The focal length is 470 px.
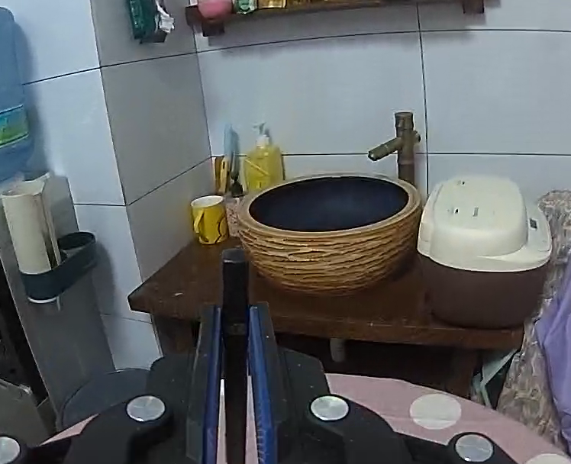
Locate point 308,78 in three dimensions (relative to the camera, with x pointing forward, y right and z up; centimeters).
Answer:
(113.4, 6.1, 38.1)

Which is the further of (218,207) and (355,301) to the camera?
(218,207)

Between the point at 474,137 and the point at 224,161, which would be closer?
the point at 474,137

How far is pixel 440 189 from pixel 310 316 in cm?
33.4

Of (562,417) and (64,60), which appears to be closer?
(562,417)

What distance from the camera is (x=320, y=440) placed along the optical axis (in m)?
0.079

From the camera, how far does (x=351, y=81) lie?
3.623 ft

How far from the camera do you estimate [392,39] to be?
1.031 m

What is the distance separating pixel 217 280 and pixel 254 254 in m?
0.147

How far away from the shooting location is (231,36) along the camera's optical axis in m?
1.150

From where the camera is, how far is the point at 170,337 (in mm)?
1109

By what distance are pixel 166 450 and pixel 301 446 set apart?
0.077 feet

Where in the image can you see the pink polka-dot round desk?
(501, 439)

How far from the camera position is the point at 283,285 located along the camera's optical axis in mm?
906

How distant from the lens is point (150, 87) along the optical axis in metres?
1.010

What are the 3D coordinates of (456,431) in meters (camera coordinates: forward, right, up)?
(0.543, 0.226, -0.259)

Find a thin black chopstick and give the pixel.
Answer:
(235, 431)

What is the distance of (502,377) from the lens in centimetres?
76.8

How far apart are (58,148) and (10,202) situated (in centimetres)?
24.0
